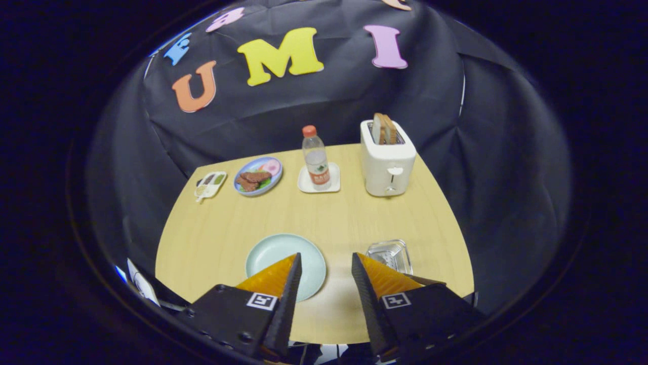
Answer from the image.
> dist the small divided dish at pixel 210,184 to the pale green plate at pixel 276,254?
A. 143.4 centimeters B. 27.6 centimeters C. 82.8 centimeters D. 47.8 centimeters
D.
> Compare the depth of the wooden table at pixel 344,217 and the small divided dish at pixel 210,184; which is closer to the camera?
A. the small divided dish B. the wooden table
B.
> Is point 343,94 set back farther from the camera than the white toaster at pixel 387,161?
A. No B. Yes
B.
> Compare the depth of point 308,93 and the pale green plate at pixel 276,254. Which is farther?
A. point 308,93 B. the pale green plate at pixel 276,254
A.
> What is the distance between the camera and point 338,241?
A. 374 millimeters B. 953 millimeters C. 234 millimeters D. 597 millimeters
A.
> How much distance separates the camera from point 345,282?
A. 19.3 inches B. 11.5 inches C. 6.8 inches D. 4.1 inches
B.
